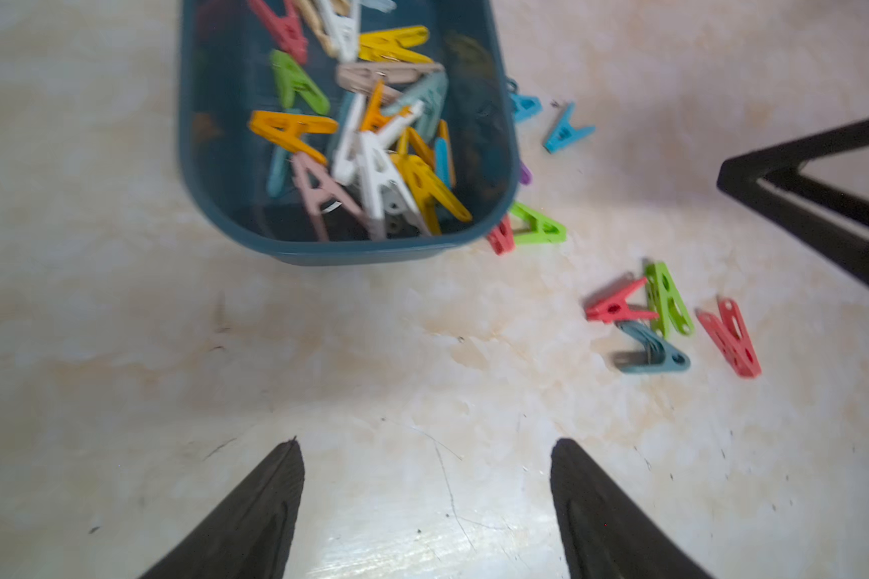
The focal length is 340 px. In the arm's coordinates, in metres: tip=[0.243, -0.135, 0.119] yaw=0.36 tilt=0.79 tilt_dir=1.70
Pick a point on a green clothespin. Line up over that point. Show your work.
Green clothespin: at (292, 79)
Spot straight below the gripper: (378, 423)
Offset right in the image ~ -0.064 m
Offset up in the image ~ 0.196 m
Image right, in the arm's axes = (cos(yaw), sin(yaw)) = (cos(0.36), sin(0.36)) = (0.936, 0.352)
Image up, in the arm's axes = (-sin(yaw), cos(yaw)) = (-0.352, 0.936)
Move = offset right * image right + offset up * image up = -0.064 * (0.936, 0.352) + 0.196 * (-0.352, 0.936) = (-0.129, 0.161) m
Target = tip + move = (0.243, -0.135) + (-0.129, 0.161) = (0.114, 0.026) m
Length of the move = sqrt((-0.129)**2 + 0.161**2) = 0.206 m
Lined up before the move (within 0.02 m)? 0.206 >= 0.02, so no
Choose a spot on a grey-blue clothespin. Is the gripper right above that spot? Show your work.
Grey-blue clothespin: at (665, 358)
Spot straight below the gripper: (378, 423)
Offset right in the image ~ 0.200 m
Offset up in the image ~ 0.035 m
Image right, in the arm's axes = (cos(yaw), sin(yaw)) = (cos(0.36), sin(0.36)) = (0.936, 0.352)
Image up, in the arm's axes = (-sin(yaw), cos(yaw)) = (-0.352, 0.936)
Move = offset right * image right + offset up * image up = 0.200 * (0.936, 0.352) + 0.035 * (-0.352, 0.936) = (0.175, 0.103) m
Target = tip + move = (0.243, -0.135) + (0.175, 0.103) = (0.418, -0.032) m
Length of the move = sqrt(0.175**2 + 0.103**2) = 0.203 m
Lined up (within 0.02 m)? 0.203 >= 0.02, so no
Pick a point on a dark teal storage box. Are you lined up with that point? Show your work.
Dark teal storage box: at (224, 64)
Spot straight below the gripper: (378, 423)
Offset right in the image ~ -0.094 m
Offset up in the image ~ 0.176 m
Image right, in the arm's axes = (cos(yaw), sin(yaw)) = (cos(0.36), sin(0.36)) = (0.936, 0.352)
Image up, in the arm's axes = (-sin(yaw), cos(yaw)) = (-0.352, 0.936)
Move = offset right * image right + offset up * image up = -0.094 * (0.936, 0.352) + 0.176 * (-0.352, 0.936) = (-0.150, 0.132) m
Target = tip + move = (0.243, -0.135) + (-0.150, 0.132) = (0.093, -0.003) m
Length of the move = sqrt((-0.150)**2 + 0.132**2) = 0.200 m
Lined up (within 0.02 m)? 0.200 >= 0.02, so no
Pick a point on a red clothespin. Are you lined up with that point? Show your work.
Red clothespin: at (728, 333)
Spot straight below the gripper: (378, 423)
Offset right in the image ~ 0.275 m
Offset up in the image ~ 0.054 m
Image right, in the arm's axes = (cos(yaw), sin(yaw)) = (cos(0.36), sin(0.36)) = (0.936, 0.352)
Image up, in the arm's axes = (-sin(yaw), cos(yaw)) = (-0.352, 0.936)
Move = offset right * image right + offset up * image up = 0.275 * (0.936, 0.352) + 0.054 * (-0.352, 0.936) = (0.238, 0.147) m
Target = tip + move = (0.243, -0.135) + (0.238, 0.147) = (0.481, 0.012) m
Length of the move = sqrt(0.238**2 + 0.147**2) = 0.280 m
Lined up (within 0.02 m)? 0.280 >= 0.02, so no
